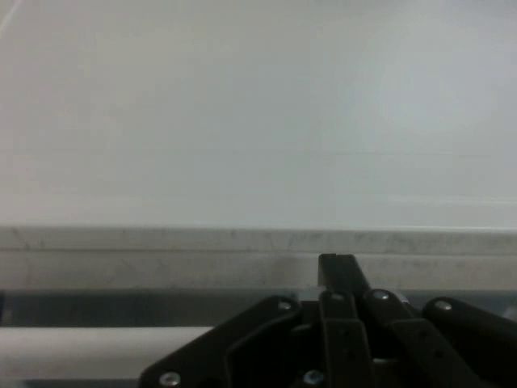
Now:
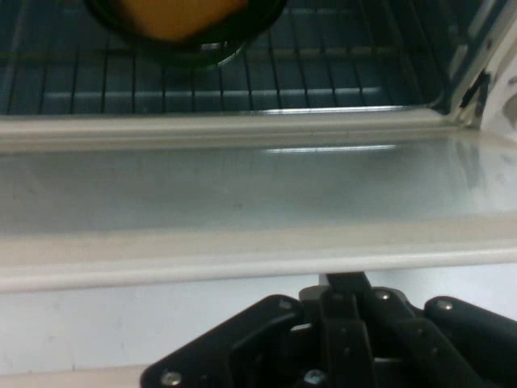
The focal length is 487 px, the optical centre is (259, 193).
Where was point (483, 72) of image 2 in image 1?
out of view
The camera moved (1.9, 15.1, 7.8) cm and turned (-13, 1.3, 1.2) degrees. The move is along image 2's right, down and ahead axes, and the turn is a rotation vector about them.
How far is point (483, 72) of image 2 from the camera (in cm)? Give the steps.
Match in image 1: out of view, so can't triangulate
Depth by eye ≈ 32.9 cm
